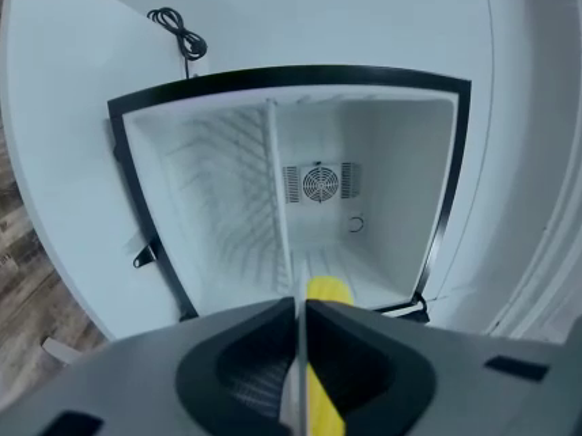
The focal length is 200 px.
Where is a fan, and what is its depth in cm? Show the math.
Location: (321, 184)
Edge pixels: (308, 196), (333, 171)
Apparent size = √((333 - 308)² + (196 - 171)²) = 35 px
True size ≈ 7.7 cm
Distance = focal length × true size / apparent size = 200 × 7.7 / 35 = 44.0 cm
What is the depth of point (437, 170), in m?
0.25
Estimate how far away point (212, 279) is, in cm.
38.1
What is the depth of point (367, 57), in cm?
63.9
